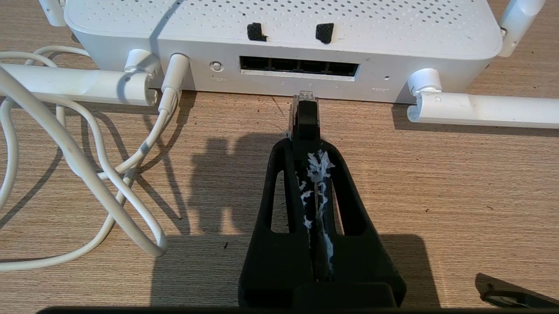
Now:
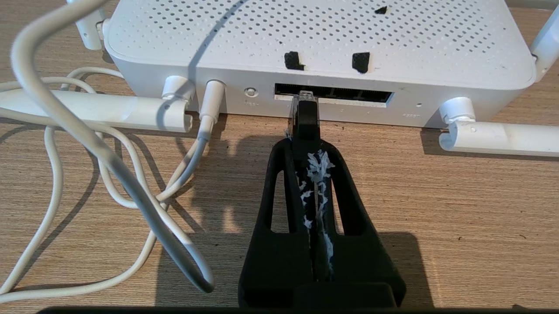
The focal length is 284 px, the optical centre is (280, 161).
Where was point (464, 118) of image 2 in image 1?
[430, 89]
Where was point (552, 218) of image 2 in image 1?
[519, 190]
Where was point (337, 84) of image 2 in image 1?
[301, 55]
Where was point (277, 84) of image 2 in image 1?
[241, 57]
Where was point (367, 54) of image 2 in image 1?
[331, 25]
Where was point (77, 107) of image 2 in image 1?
[35, 80]
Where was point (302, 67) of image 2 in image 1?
[264, 38]
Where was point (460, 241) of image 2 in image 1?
[427, 213]
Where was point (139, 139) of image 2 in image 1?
[106, 116]
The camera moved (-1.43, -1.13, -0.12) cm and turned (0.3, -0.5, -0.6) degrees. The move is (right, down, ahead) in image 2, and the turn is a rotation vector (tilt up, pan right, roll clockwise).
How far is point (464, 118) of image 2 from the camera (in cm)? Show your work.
Match in image 1: (430, 89)
Lens distortion: small
Without the rotation = (430, 89) rotated by (-0.3, 0.5, 0.6) degrees = (434, 92)
Parallax in x = 434 − 464 = -30 px
Pixels from centre = 434 − 280 = 154 px
Depth = (focal length × move right − pixels from centre × move ahead) ÷ parallax = (284 × (-1.43) − 154 × (-0.12)) ÷ (-30) = (-406.12 − (-18.48)) ÷ (-30) = -387.64 ÷ (-30) = 12.9 cm
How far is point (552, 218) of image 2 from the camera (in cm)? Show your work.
Match in image 1: (519, 190)
Lens distortion: small
Without the rotation = (519, 190) rotated by (-0.3, 0.5, 0.6) degrees = (523, 194)
Parallax in x = 523 − 552 = -29 px
Pixels from centre = 523 − 280 = 243 px
Depth = (focal length × move right − pixels from centre × move ahead) ÷ parallax = (284 × (-1.43) − 243 × (-0.12)) ÷ (-29) = (-406.12 − (-29.16)) ÷ (-29) = -376.96 ÷ (-29) = 13.0 cm
